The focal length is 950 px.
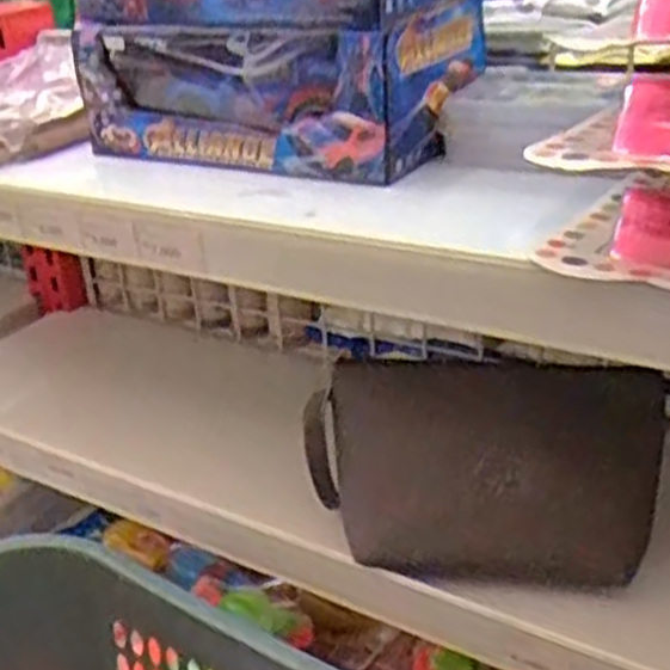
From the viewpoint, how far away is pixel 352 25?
561 millimetres

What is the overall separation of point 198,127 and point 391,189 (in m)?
0.150

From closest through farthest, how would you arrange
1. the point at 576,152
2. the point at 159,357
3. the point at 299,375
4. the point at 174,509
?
the point at 576,152 < the point at 174,509 < the point at 299,375 < the point at 159,357

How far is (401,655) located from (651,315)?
1.353 ft

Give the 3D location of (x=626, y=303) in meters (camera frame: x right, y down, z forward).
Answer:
(0.124, -0.013, 0.423)

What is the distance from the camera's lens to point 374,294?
501 millimetres

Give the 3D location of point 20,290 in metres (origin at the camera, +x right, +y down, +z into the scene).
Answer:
(-0.377, -0.053, 1.115)

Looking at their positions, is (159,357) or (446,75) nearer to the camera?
(446,75)

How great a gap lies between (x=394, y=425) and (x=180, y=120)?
0.857ft

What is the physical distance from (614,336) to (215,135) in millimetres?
324

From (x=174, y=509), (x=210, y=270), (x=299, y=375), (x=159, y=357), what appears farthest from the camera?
(x=159, y=357)

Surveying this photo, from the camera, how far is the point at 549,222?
0.582 meters

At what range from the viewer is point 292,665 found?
56.5cm

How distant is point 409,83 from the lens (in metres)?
0.597

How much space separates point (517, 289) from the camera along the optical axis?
449 millimetres

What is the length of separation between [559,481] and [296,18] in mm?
321

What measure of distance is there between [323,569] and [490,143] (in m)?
0.292

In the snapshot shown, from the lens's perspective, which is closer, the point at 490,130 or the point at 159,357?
the point at 490,130

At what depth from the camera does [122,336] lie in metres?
0.989

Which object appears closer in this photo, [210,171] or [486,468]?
[486,468]

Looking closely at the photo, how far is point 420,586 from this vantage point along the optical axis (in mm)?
580

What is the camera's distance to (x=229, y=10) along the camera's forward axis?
0.610m

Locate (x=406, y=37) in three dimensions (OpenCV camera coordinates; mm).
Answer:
(43, -180, 584)
